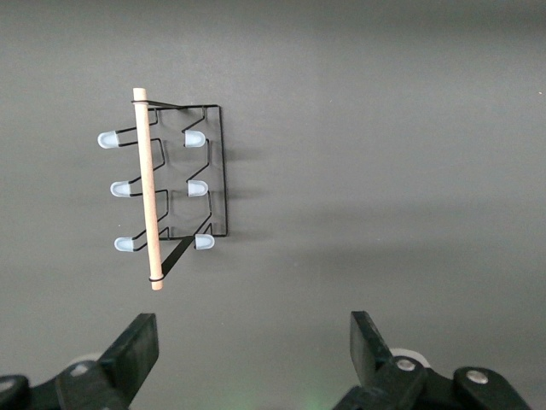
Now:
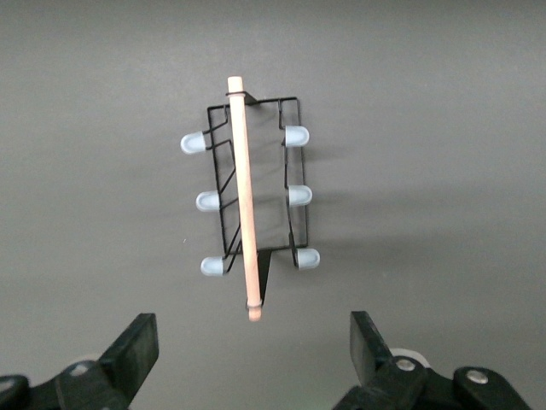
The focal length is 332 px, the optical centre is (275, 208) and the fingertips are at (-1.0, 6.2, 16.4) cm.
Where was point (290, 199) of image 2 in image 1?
[189, 191]
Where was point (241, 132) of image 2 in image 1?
[143, 134]
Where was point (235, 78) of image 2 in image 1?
[139, 89]
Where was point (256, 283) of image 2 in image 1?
[157, 259]
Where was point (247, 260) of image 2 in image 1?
[148, 240]
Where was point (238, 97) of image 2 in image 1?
[141, 105]
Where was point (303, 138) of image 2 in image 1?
[200, 141]
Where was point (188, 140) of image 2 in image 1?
[103, 137]
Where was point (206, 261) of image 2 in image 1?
[119, 240]
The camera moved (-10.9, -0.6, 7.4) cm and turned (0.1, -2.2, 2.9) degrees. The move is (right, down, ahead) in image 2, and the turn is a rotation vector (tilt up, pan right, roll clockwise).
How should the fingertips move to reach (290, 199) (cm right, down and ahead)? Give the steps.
In image 1: (189, 191)
Lens distortion: small
Without the rotation = (189, 191) rotated by (-0.1, 2.2, -2.9) degrees = (202, 196)
Parallax in x = 202 − 290 = -88 px
Pixels from centre = 202 − 275 = -73 px
Depth = (focal length × move right − pixels from centre × move ahead) / parallax = (332 × (-10.9) − (-73) × 7.4) / (-88) = (-3618.8 − (-540.2)) / (-88) = -3078.6 / (-88) = 35.0 cm
Right of the camera = (x − centre x) × depth / focal length = (290 − 275) × 35.0 / 332 = 1.6 cm
Down from the camera = (y − centre y) × depth / focal length = (199 − 208) × 35.0 / 332 = -0.9 cm
Offset = (right, down, depth) − fingertips = (1.6, -0.9, 35.0) − (-1.0, 6.2, 16.4) = (2.6, -7.1, 18.6) cm
Between the fingers? no
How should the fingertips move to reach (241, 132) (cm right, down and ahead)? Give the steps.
In image 1: (143, 134)
Lens distortion: small
Without the rotation = (143, 134) rotated by (-0.1, 2.2, -2.9) degrees = (154, 142)
Parallax in x = 154 − 241 = -87 px
Pixels from centre = 154 − 275 = -121 px
Depth = (focal length × move right − pixels from centre × move ahead) / parallax = (332 × (-10.9) − (-121) × 7.4) / (-87) = (-3618.8 − (-895.4)) / (-87) = -2723.4 / (-87) = 31.3 cm
Right of the camera = (x − centre x) × depth / focal length = (241 − 275) × 31.3 / 332 = -3.2 cm
Down from the camera = (y − centre y) × depth / focal length = (132 − 208) × 31.3 / 332 = -7.2 cm
Offset = (right, down, depth) − fingertips = (-3.2, -7.2, 31.3) − (-1.0, 6.2, 16.4) = (-2.2, -13.4, 14.9) cm
Between the fingers? no
